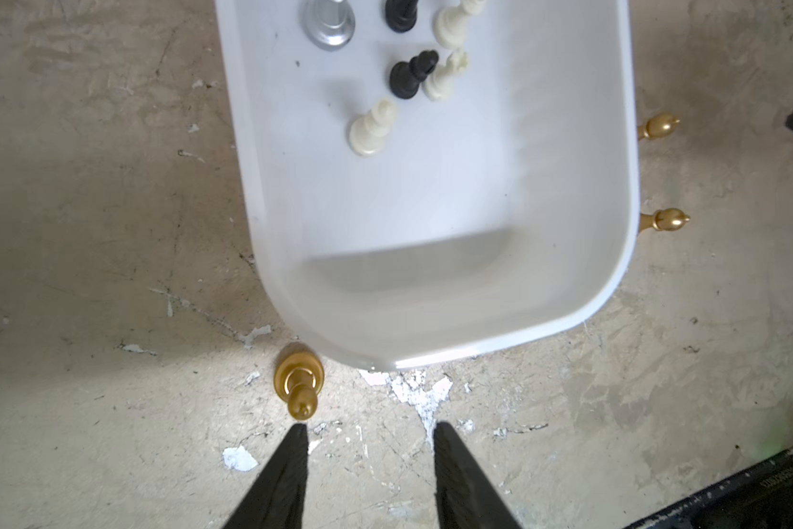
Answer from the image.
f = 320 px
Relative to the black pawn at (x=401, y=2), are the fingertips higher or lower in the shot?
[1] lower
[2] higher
1
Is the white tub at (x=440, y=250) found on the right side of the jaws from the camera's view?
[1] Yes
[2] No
1
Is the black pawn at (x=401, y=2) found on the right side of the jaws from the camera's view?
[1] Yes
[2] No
1
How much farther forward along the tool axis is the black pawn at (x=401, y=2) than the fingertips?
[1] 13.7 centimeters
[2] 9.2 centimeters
1
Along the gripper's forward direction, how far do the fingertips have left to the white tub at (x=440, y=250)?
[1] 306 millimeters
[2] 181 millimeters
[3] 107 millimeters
3
